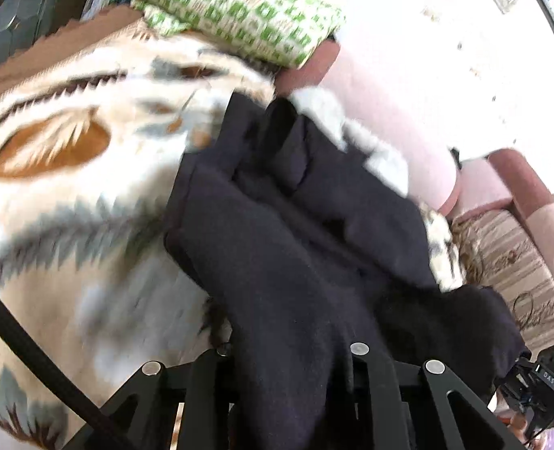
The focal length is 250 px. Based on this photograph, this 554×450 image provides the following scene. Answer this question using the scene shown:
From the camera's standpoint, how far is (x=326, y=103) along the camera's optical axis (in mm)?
435

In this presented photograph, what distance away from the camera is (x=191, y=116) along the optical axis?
32.6 centimetres

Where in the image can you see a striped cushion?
(513, 266)

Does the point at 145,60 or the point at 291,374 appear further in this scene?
the point at 145,60

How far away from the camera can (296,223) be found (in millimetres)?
272

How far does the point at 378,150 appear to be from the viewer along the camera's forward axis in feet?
1.68

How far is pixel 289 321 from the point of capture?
0.08 metres

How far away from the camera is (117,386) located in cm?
12.0

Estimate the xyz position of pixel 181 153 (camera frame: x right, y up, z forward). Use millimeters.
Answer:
(-114, 86, 274)

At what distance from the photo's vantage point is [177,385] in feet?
0.21

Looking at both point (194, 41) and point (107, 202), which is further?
point (194, 41)

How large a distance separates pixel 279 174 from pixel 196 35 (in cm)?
48.5

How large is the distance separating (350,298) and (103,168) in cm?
31.2

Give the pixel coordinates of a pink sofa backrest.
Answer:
(392, 100)

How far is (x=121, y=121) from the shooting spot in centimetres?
23.3

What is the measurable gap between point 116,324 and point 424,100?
109.8 cm

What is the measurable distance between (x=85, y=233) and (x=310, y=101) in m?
0.41

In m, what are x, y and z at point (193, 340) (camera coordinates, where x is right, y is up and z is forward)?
(-0.067, -0.090, 0.174)

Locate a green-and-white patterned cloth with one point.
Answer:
(238, 20)

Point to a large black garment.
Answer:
(295,242)

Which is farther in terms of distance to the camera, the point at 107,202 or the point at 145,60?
the point at 145,60
